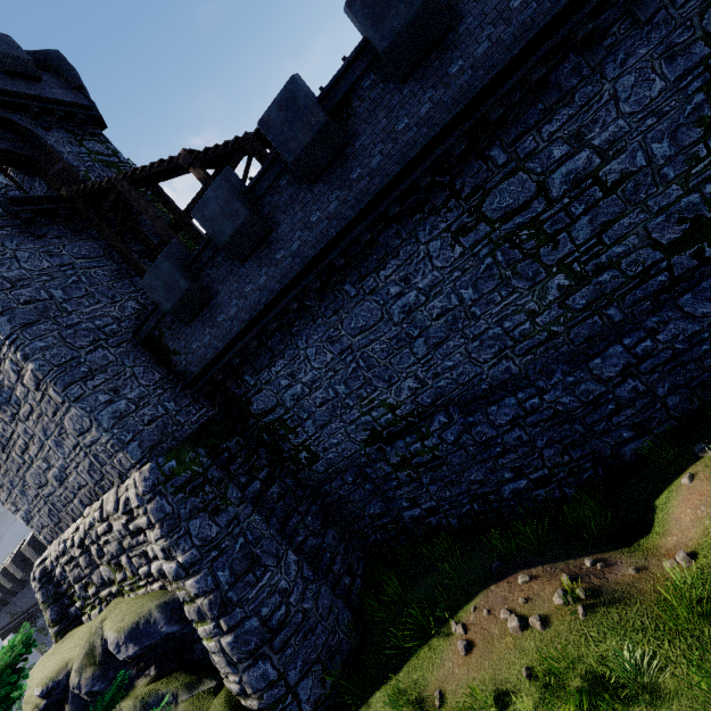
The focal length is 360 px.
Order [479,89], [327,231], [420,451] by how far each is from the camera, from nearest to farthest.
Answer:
[479,89]
[327,231]
[420,451]

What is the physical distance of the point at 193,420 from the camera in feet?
41.5

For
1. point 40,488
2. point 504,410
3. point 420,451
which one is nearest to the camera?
point 504,410

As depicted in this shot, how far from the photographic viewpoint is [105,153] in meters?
16.7

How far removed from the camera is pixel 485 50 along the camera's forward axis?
7697 mm

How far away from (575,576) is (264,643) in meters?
7.62

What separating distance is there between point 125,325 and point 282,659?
37.1 feet

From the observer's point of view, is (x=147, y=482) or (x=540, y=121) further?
(x=147, y=482)

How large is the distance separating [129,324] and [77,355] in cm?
215

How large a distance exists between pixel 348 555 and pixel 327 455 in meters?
3.60

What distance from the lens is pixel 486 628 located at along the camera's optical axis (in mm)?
7499

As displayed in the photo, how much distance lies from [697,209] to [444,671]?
37.8 ft

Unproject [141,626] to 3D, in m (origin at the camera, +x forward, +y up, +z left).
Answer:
(10.42, -7.80, 6.16)

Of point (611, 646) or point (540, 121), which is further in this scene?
point (540, 121)

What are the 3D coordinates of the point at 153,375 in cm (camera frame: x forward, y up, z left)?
(1245, -70, 693)

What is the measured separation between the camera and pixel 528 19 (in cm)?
737

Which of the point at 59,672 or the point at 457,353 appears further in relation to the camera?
the point at 59,672

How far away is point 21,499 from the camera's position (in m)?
14.3

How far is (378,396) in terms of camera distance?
11921mm

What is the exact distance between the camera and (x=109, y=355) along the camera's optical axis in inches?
463

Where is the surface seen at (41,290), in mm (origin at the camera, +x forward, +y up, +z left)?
(11332, 2019, 9767)

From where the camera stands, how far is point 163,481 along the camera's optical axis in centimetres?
1031

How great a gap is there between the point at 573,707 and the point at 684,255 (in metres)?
9.41
